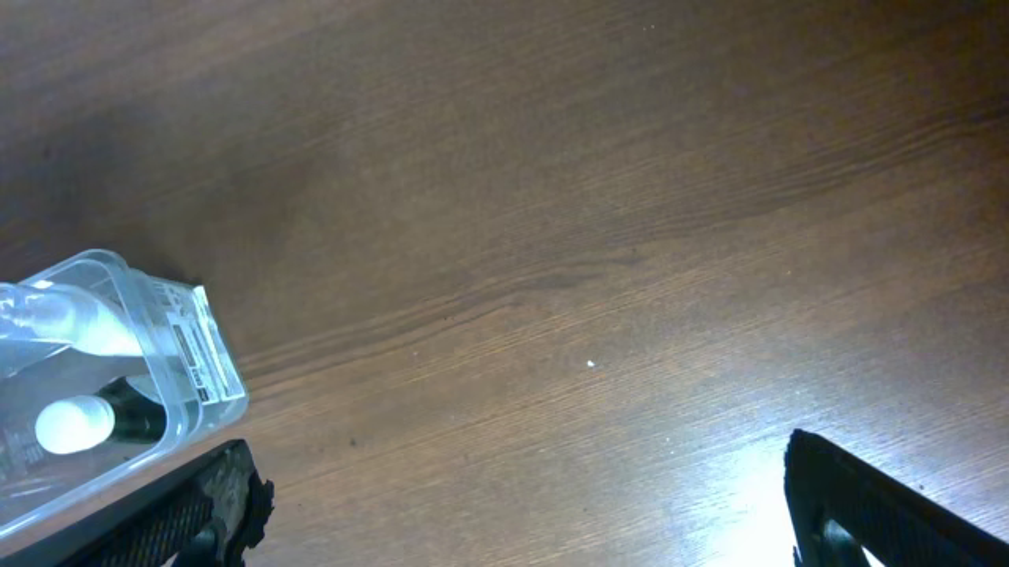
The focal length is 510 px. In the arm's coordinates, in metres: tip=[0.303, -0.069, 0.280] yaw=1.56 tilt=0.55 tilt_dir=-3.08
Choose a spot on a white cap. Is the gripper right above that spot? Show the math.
White cap: pixel (74, 422)
Spot straight below the gripper: (519, 376)
Error right in the picture: about -0.245 m
Error up in the picture: about -0.023 m
Picture right, in the arm's axes = (cos(yaw), sin(yaw)) = (cos(1.56), sin(1.56)) = (0.011, 1.000)
Picture up, in the arm's axes = (-sin(yaw), cos(yaw)) = (-1.000, 0.011)
Move = error right * picture right + error up * picture up = -0.245 * (0.011, 1.000) + (-0.023) * (-1.000, 0.011) = (0.020, -0.245) m
New position = tip + move = (0.303, -0.069) + (0.020, -0.245) = (0.323, -0.314) m
Length of the move = sqrt(0.020^2 + (-0.245)^2) = 0.246 m
Lined up (within 0.02 m)? 0.246 >= 0.02, so no
